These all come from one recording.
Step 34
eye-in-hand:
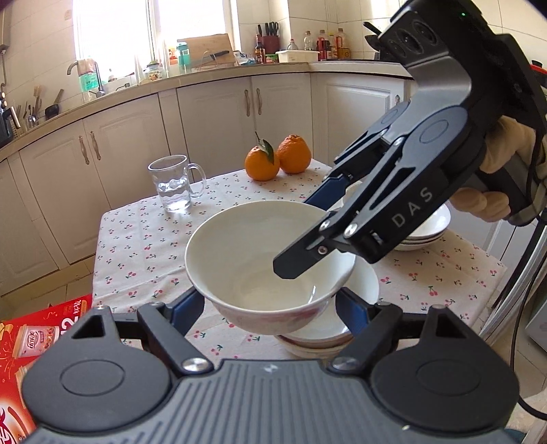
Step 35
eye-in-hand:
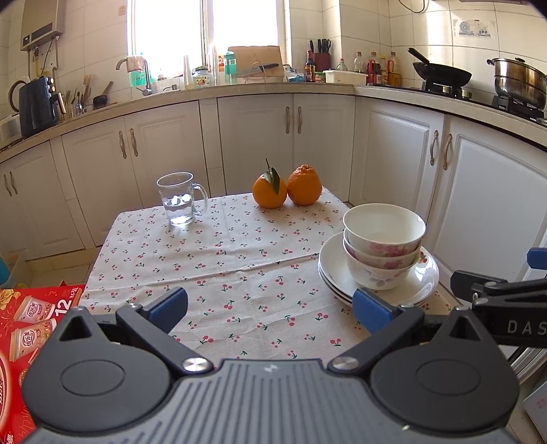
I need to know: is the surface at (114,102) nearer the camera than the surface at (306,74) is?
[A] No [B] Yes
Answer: B
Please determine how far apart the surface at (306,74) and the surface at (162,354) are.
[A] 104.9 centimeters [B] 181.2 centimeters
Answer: B
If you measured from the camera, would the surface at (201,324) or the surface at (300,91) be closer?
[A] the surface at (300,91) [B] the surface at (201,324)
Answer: B
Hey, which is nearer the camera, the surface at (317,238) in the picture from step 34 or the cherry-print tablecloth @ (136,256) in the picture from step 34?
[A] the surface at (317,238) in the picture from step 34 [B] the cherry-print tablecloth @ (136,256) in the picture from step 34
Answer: A
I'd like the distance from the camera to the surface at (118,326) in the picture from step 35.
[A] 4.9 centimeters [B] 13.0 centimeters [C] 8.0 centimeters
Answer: C
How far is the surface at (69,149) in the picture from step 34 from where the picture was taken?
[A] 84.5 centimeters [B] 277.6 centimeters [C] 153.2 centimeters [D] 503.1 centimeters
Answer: A
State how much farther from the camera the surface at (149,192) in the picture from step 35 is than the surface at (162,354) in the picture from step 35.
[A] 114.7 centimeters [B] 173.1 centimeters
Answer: A
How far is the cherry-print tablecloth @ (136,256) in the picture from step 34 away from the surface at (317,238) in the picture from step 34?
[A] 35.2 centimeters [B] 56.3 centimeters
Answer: A
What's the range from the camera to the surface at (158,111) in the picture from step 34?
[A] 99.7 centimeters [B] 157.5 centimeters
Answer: A
